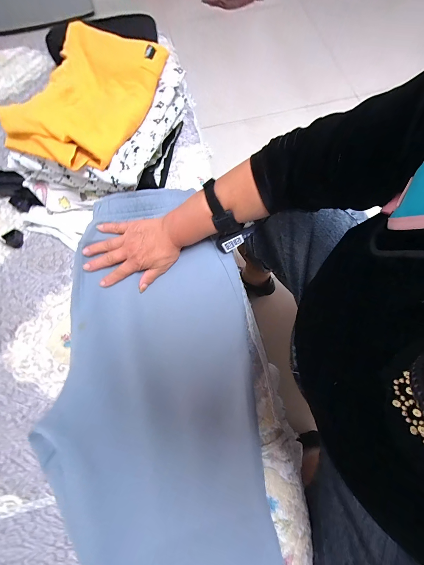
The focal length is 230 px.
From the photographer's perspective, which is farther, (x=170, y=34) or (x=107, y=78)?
(x=170, y=34)

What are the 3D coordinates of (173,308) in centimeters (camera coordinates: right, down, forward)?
(-6.9, 5.1, 43.9)

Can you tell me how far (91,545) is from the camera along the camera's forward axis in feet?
0.987

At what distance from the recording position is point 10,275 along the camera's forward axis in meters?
0.486

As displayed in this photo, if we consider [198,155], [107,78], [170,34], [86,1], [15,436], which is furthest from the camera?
[170,34]

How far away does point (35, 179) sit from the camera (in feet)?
1.551

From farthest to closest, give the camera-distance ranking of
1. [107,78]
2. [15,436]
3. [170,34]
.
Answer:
[170,34] → [107,78] → [15,436]

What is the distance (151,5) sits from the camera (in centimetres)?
131.8

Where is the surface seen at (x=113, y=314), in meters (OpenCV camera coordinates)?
(-0.168, 0.058, 0.418)

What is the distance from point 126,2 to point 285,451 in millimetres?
2010

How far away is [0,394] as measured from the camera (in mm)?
418

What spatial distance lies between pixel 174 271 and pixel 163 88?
337 mm

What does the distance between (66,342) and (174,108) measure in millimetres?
484

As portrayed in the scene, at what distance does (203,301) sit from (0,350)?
14.61 inches

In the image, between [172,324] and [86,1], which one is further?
[86,1]

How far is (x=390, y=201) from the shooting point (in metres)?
0.215

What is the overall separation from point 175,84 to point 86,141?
199 millimetres

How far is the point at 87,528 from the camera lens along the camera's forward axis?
0.992 ft

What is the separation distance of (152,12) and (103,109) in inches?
57.37

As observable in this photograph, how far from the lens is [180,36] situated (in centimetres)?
142.0

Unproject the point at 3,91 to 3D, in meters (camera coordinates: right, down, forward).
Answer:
(-0.504, -0.463, 0.637)

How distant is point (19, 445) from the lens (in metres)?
0.386
